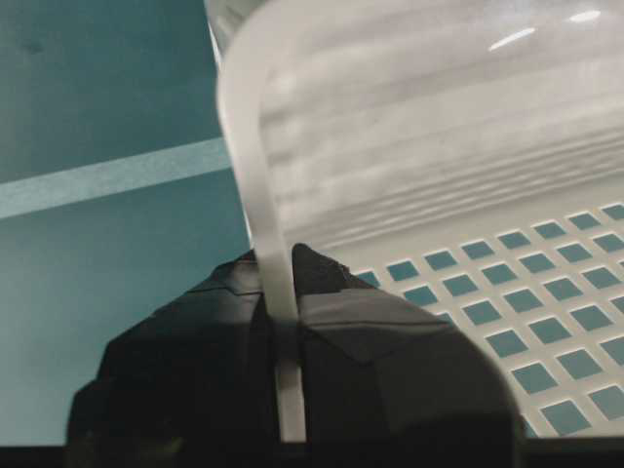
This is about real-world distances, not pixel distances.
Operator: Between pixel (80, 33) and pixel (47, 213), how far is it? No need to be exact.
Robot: 6 centimeters
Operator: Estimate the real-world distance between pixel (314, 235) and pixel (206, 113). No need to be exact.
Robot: 7 centimeters
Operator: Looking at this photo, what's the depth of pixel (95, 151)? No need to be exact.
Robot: 21 centimeters
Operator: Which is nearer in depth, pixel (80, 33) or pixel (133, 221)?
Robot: pixel (80, 33)
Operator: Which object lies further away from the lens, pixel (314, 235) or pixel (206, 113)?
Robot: pixel (314, 235)
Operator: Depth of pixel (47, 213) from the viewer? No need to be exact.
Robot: 21 centimeters
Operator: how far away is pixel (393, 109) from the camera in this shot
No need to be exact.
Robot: 22 centimeters
